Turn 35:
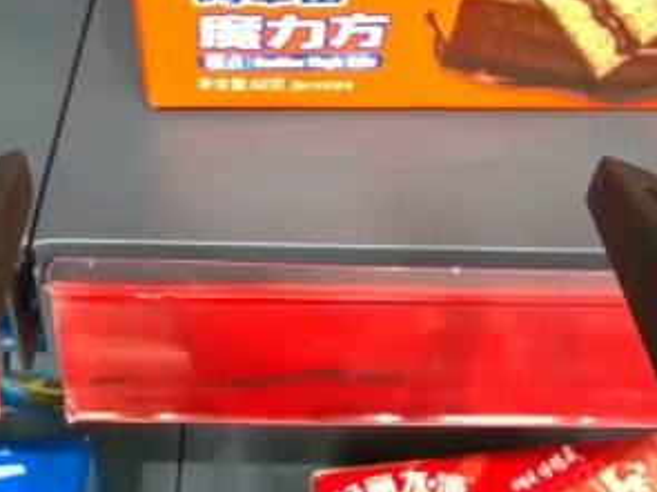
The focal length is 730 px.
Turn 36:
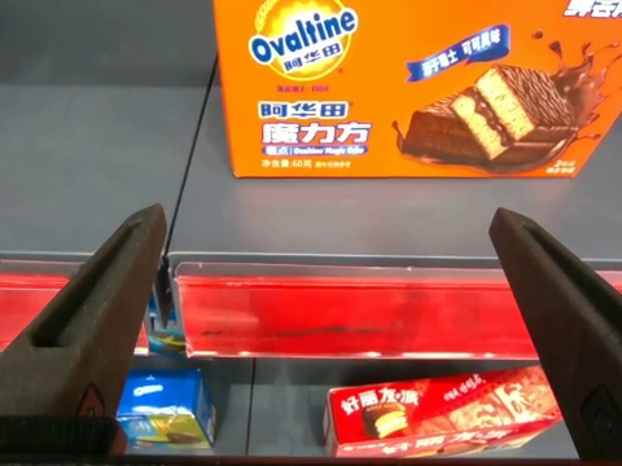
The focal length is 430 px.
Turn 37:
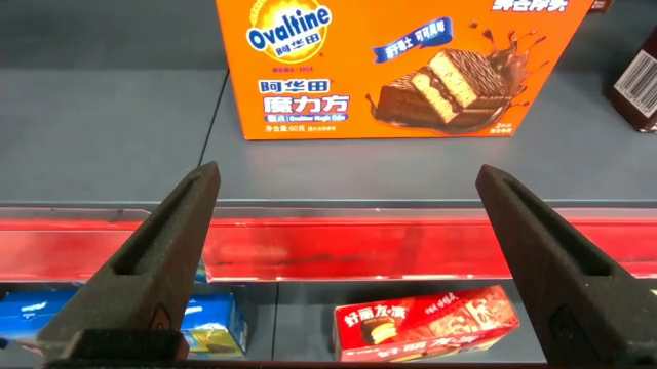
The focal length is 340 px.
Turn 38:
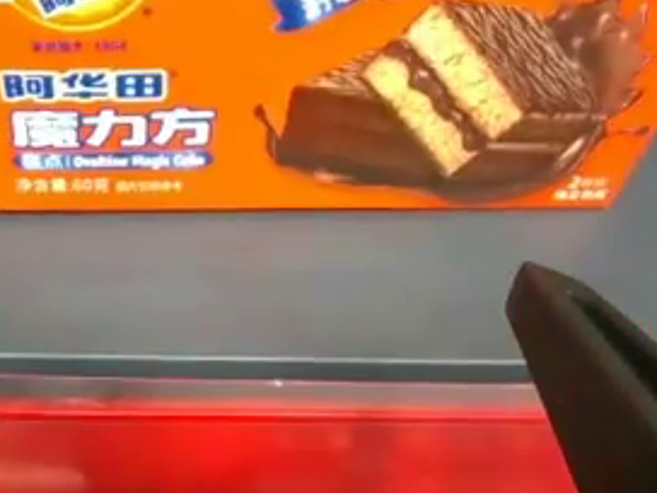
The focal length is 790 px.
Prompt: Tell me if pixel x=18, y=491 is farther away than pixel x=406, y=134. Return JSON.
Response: {"estimate": false}

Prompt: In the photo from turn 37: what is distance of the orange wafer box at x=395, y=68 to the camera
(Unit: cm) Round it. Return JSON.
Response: {"estimate_cm": 19}

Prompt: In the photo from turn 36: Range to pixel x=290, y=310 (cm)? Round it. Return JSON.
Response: {"estimate_cm": 19}

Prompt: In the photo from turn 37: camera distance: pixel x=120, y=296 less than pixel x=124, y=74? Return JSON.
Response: {"estimate": true}

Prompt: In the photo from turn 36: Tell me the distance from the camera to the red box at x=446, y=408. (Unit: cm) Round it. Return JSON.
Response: {"estimate_cm": 45}

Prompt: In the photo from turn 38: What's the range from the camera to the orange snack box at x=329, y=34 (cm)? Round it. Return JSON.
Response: {"estimate_cm": 19}

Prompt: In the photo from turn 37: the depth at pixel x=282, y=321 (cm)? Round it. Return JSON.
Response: {"estimate_cm": 56}

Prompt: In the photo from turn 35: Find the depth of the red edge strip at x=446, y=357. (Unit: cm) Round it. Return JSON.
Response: {"estimate_cm": 20}

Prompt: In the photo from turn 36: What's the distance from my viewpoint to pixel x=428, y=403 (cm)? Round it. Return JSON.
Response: {"estimate_cm": 45}

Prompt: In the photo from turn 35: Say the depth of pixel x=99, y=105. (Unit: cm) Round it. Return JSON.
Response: {"estimate_cm": 21}

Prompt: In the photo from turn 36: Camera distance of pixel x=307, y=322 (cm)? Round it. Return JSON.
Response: {"estimate_cm": 19}

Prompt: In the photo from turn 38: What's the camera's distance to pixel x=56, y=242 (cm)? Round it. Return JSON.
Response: {"estimate_cm": 21}

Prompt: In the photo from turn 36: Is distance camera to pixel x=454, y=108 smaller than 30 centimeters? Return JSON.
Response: {"estimate": true}

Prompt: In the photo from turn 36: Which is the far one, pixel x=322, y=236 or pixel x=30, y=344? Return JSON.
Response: {"estimate": "pixel x=322, y=236"}

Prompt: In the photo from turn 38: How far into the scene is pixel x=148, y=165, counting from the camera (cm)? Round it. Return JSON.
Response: {"estimate_cm": 21}

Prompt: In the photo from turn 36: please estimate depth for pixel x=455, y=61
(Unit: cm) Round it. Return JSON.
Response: {"estimate_cm": 18}

